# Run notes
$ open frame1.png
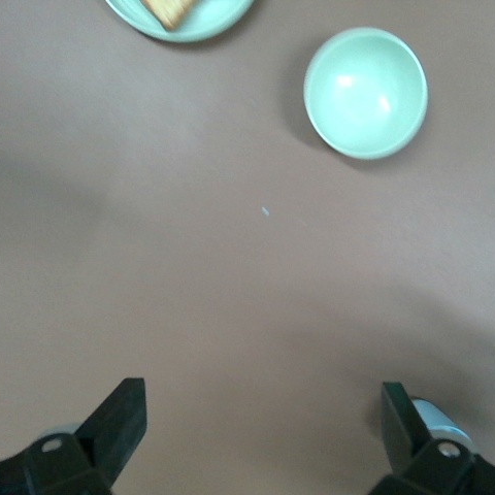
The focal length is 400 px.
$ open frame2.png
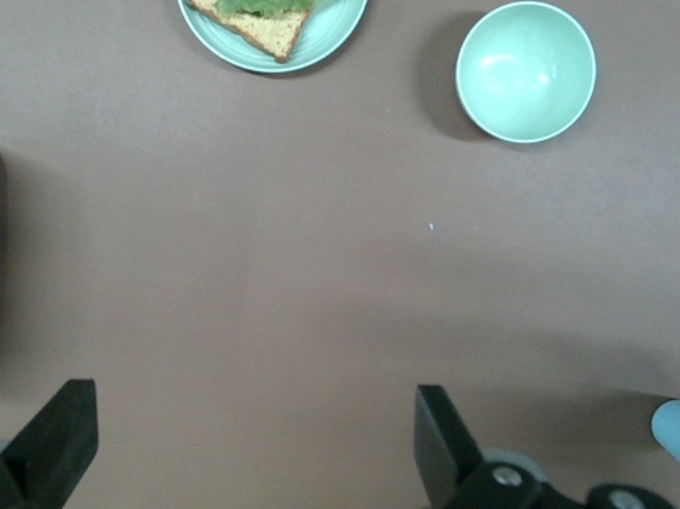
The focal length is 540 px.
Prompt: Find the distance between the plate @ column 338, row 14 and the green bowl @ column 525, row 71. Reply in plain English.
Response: That's roughly 203 millimeters.

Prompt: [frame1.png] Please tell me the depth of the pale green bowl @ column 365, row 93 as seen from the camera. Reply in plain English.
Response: 477 millimeters.

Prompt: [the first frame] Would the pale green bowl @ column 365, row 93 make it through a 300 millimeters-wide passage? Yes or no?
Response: Yes.

